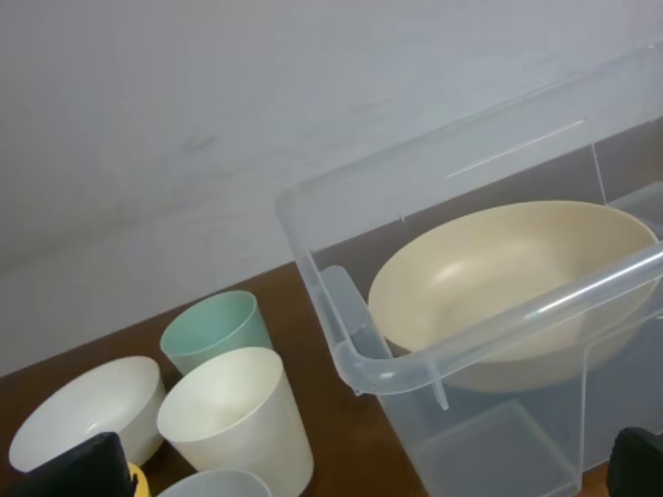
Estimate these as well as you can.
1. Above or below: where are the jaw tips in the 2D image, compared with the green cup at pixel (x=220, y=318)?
below
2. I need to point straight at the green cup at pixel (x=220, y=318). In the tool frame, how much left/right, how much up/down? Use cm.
12.3 left; 13.2 down
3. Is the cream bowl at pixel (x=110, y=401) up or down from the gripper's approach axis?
down
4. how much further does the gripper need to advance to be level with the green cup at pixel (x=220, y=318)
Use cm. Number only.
27.6
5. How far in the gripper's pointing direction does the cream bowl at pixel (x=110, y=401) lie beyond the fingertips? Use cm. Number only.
27.7
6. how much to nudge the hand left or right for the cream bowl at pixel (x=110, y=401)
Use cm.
23.3 left
